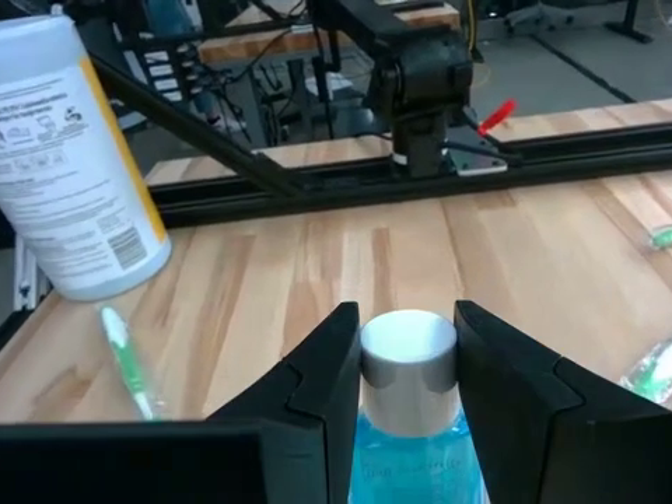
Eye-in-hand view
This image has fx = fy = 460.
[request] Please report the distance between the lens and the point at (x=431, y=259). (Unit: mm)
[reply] Around 382 mm.
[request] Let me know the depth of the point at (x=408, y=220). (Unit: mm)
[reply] Looks like 436 mm.
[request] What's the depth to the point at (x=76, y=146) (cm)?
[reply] 34.7 cm or so.
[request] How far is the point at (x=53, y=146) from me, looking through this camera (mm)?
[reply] The depth is 339 mm.
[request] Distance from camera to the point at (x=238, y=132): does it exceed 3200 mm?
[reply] No.
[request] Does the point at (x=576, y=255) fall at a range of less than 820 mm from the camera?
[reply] Yes.
